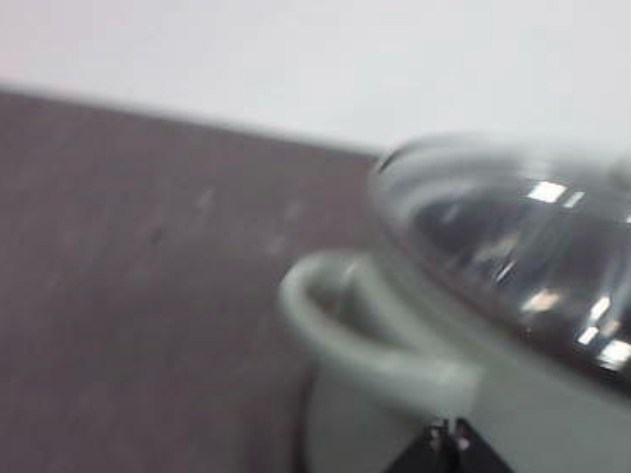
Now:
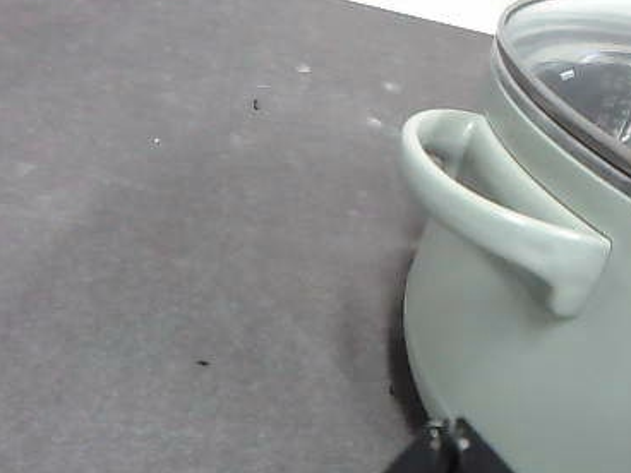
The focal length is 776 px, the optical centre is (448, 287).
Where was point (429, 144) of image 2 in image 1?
[312, 291]
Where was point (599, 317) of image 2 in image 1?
hidden
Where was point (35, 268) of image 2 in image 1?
out of view
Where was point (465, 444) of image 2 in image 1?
on the gripper
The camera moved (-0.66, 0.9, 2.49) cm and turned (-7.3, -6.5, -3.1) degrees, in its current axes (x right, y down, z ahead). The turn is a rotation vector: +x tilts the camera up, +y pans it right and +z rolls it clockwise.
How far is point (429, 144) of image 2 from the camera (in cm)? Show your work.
Same point in image 1: (312, 291)
Lens distortion: small
Without the rotation = (312, 291) rotated by (7.3, 6.5, 3.1) degrees = (403, 187)
Parallax in y = 187 - 144 = 43 px
Pixels from centre = 187 - 287 = -100 px
Depth = (focal length × move down - pixels from centre × move ahead) / parallax = (776 × 0.9 - (-100) × 2.49) / 43 = (698.4 - (-249)) / 43 = 947.4 / 43 = 22.0 cm
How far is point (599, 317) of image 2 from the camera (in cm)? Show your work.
Same point in image 1: hidden, so can't triangulate
Depth ≈ 20.2 cm
